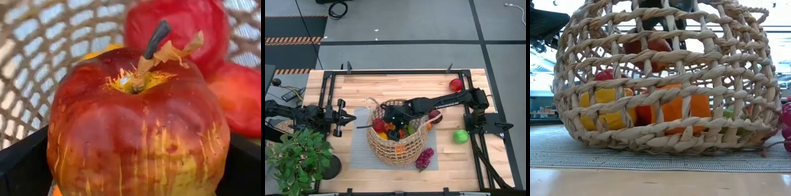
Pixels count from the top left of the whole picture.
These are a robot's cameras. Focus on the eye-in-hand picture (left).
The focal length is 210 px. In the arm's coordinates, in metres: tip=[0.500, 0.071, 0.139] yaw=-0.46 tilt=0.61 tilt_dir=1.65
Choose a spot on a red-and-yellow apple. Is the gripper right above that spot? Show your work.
Red-and-yellow apple: at (138, 136)
Going straight down, the gripper lands at: (131, 129)
Gap right in the picture: about 0.013 m
Gap up in the picture: about -0.001 m
Picture right, in the arm's axes = (cos(yaw), sin(yaw)) = (cos(-0.46), sin(-0.46)) = (0.896, -0.444)
Picture up, in the arm's axes = (-sin(yaw), cos(yaw)) = (0.444, 0.896)
Move = gap right * picture right + gap up * picture up = 0.013 * (0.896, -0.444) + (-0.001) * (0.444, 0.896) = (0.011, -0.007) m
New position = tip + move = (0.500, 0.071) + (0.011, -0.007) = (0.511, 0.064) m
Length of the move = sqrt(0.011^2 + (-0.007)^2) = 0.013 m
Lined up (within 0.02 m)? 0.013 < 0.02, so yes
